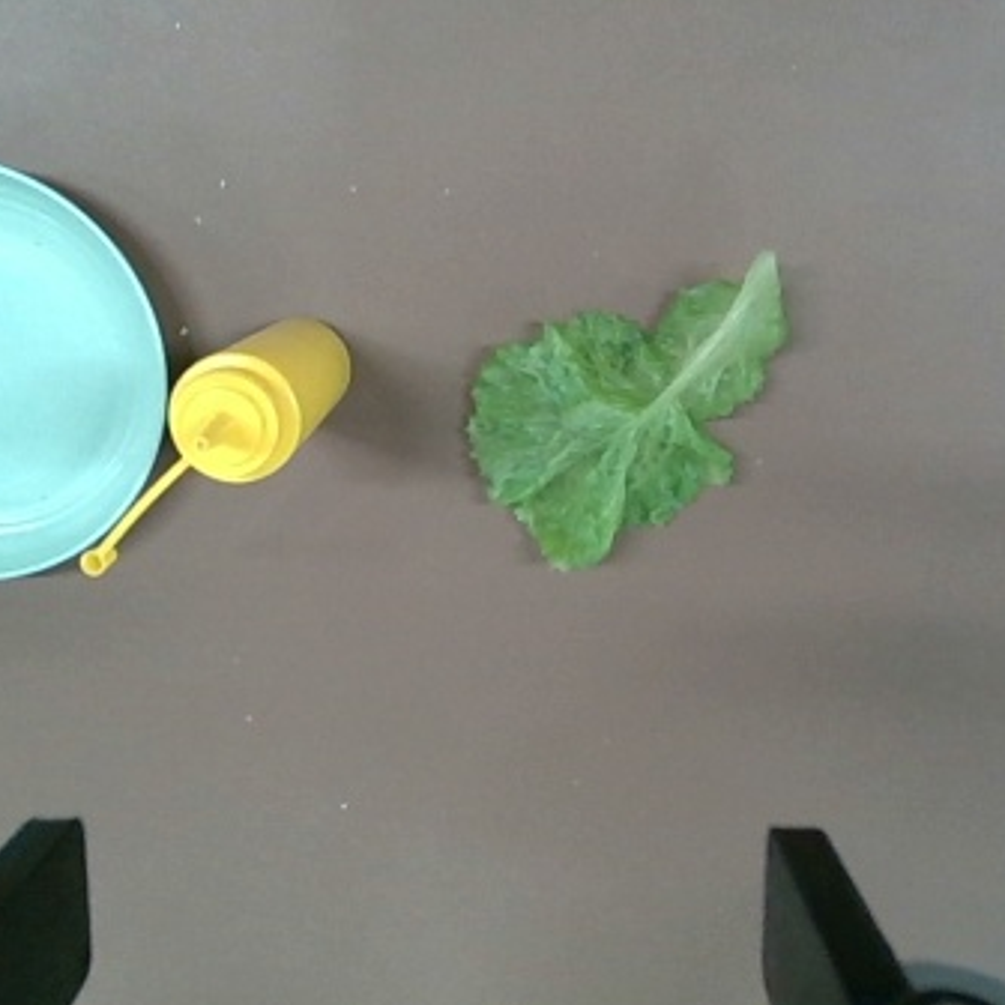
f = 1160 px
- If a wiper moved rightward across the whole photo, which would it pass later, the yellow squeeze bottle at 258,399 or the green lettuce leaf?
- the green lettuce leaf
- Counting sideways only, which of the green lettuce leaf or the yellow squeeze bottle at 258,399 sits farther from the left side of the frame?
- the green lettuce leaf
